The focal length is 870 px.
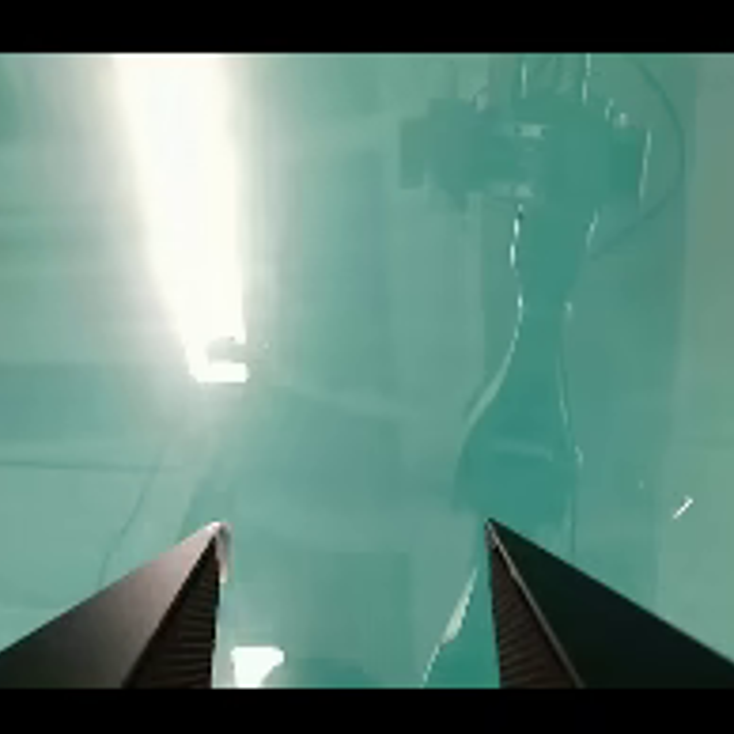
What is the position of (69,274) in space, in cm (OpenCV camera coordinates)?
(-10.9, -3.4, 31.6)

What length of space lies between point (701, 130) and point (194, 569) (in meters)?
0.22

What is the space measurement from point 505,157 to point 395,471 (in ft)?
0.40

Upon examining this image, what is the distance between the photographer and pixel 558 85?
0.28 metres

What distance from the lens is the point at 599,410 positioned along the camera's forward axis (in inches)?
12.47

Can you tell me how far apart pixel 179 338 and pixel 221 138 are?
0.07 metres

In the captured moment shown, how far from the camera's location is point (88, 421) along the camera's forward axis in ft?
1.11

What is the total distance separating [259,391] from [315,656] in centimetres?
12.7

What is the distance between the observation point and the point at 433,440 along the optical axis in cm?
32.7

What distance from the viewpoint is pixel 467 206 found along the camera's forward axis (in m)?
0.29

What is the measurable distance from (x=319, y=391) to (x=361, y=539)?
0.217 feet

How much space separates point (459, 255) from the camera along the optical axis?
0.30 metres

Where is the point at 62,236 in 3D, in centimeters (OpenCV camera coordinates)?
(-11.0, -4.7, 31.1)

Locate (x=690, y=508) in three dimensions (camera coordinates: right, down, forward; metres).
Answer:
(0.119, 0.053, 0.328)

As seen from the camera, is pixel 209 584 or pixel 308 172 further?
pixel 308 172

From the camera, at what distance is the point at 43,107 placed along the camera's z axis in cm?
29.3

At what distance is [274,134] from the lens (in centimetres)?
29.0

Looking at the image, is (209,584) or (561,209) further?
(561,209)

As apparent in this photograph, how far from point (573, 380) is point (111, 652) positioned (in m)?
0.23

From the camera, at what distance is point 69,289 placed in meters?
0.32
